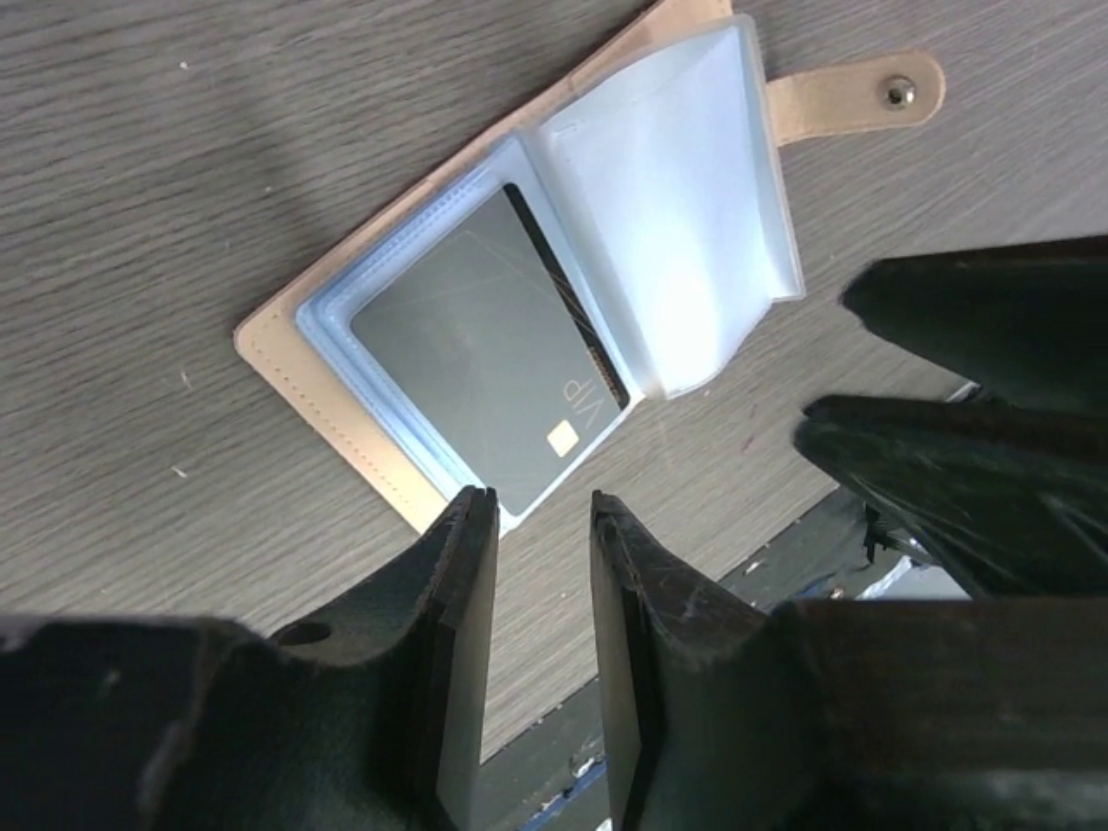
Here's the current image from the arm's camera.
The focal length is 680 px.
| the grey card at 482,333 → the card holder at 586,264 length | 3.5 centimeters |
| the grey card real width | 5.2 centimeters |
